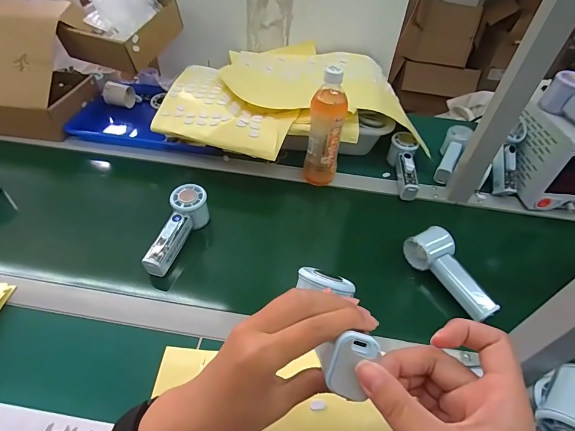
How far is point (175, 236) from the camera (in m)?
0.52
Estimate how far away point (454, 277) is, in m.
0.49
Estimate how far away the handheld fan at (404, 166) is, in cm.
68.7
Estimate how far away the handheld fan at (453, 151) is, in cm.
72.4
